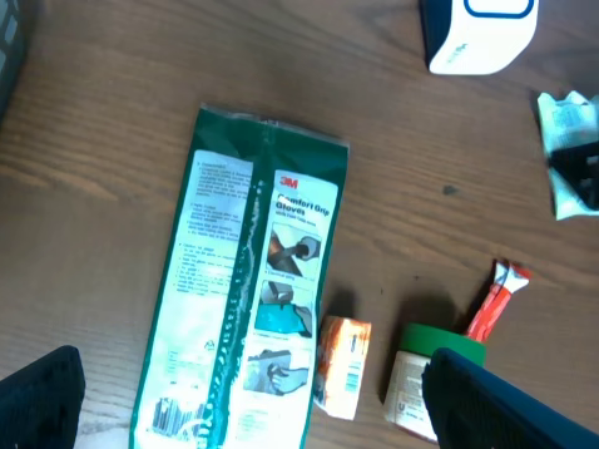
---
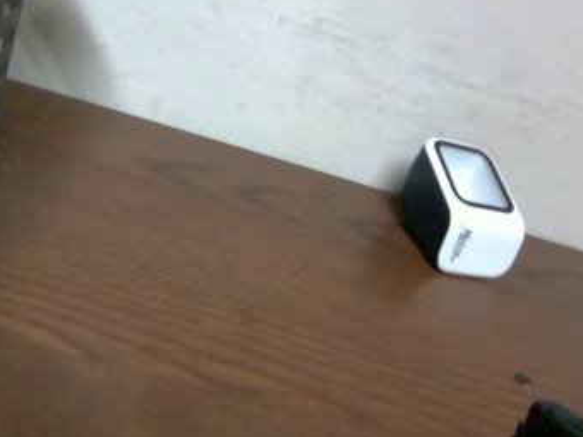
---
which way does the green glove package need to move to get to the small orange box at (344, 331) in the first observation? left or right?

Right

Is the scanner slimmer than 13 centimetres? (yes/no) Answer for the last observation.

Yes

